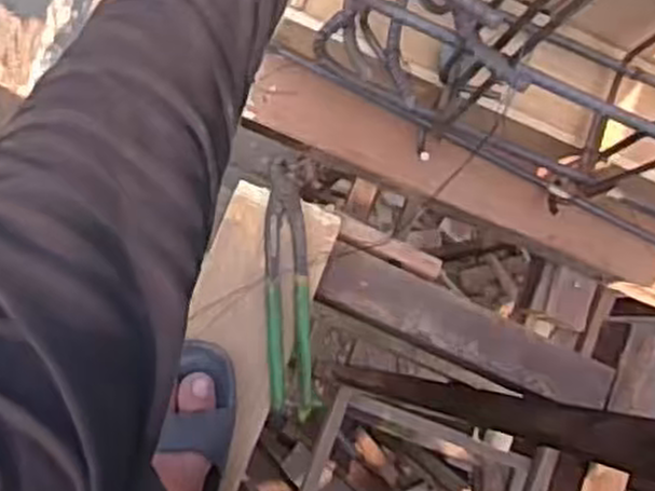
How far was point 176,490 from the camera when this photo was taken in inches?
25.91

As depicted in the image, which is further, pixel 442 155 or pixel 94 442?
pixel 442 155

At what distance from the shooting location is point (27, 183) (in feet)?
0.904

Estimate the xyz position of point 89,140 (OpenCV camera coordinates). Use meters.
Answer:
(-0.081, -0.036, 0.284)

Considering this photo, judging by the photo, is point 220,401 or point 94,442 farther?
point 220,401

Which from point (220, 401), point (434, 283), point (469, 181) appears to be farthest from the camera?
point (469, 181)

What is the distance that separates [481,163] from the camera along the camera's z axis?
885mm

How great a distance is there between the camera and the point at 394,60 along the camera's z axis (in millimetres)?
714

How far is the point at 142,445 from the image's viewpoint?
0.288 meters

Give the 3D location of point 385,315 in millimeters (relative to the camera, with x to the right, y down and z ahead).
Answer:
(52, 64, 782)

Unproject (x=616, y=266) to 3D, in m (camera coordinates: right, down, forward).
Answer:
(0.312, 0.022, 0.939)

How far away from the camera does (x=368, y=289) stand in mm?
777

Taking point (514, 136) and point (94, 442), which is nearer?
point (94, 442)

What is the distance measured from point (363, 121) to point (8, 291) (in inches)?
25.23

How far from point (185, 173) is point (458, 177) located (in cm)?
60.5

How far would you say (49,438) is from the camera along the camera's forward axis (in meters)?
0.245

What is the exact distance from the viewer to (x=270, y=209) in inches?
29.47

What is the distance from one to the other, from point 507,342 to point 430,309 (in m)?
0.079

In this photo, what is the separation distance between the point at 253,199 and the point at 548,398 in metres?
0.327

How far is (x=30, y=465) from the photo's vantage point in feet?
0.786

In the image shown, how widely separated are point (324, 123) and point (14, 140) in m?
0.602

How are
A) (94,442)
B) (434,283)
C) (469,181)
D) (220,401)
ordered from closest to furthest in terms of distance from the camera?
(94,442), (220,401), (434,283), (469,181)

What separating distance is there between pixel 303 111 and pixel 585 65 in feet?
0.910
